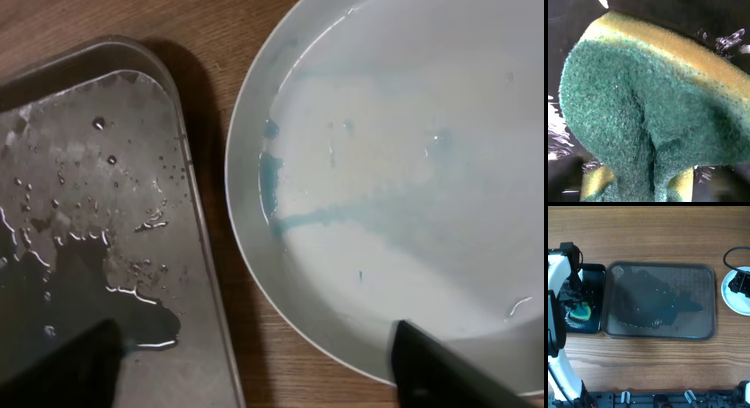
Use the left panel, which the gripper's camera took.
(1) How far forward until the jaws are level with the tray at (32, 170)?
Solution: 0.163m
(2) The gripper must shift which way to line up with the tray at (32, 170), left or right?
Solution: left
